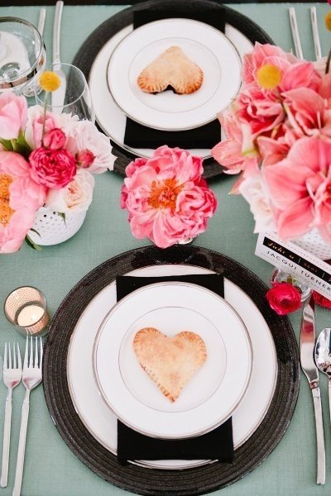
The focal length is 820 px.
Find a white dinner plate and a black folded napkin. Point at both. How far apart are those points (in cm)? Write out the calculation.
White dinner plate: at (108, 418), depth ≈ 103.9 cm
Black folded napkin: at (174, 447), depth ≈ 100.7 cm
Offset across the image ≈ 8.8 cm
Depth offset = 103.9 - 100.7 = 3.2 cm
Total distance = sqrt(offset across the image^2 + depth offset^2) = sqrt(8.8^2 + 3.2^2) = 9.4 cm
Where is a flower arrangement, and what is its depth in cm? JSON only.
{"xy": [167, 197], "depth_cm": 102.7}
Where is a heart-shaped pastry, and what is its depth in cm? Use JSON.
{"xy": [170, 358], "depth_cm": 103.5}
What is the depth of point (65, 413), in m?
1.04
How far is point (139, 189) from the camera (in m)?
1.02
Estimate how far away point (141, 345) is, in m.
1.05
